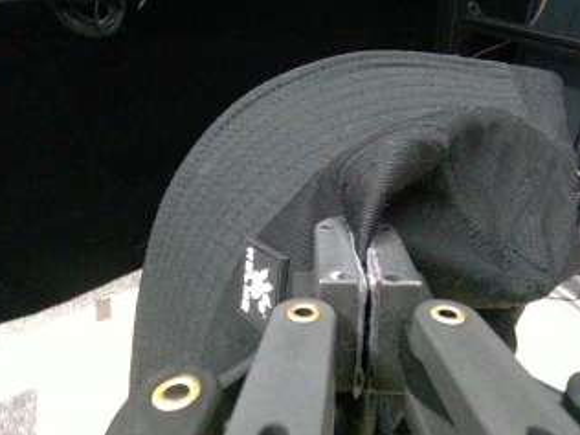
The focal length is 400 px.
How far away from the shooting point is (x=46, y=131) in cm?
99.5

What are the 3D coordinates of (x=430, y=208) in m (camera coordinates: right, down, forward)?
(0.042, -0.003, 0.116)

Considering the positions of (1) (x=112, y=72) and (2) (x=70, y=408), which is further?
(1) (x=112, y=72)

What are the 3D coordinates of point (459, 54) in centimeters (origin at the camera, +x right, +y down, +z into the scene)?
(56.6, -54.4, 129.4)

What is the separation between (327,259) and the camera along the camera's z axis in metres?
0.088

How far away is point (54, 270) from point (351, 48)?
1.110 metres

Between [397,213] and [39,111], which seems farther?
[39,111]

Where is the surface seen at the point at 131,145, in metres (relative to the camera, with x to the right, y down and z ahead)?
(-0.428, -0.194, 1.100)

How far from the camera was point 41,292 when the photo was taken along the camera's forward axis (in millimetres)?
1226

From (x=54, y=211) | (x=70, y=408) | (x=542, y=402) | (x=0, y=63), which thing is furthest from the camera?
(x=54, y=211)

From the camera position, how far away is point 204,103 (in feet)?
3.674

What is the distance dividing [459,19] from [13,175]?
1340 mm

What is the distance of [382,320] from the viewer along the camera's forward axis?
0.077 meters

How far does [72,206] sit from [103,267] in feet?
0.769

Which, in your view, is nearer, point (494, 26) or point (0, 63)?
point (0, 63)

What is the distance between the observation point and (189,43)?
1017 mm

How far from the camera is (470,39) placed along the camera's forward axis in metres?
1.278

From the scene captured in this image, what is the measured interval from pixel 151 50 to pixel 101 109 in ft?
0.631

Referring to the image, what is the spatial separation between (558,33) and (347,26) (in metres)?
0.577

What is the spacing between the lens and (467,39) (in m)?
1.273

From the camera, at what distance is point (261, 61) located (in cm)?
112.1

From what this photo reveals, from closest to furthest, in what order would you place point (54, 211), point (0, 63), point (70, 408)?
point (70, 408), point (0, 63), point (54, 211)

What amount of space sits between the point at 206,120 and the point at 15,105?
44.3 centimetres
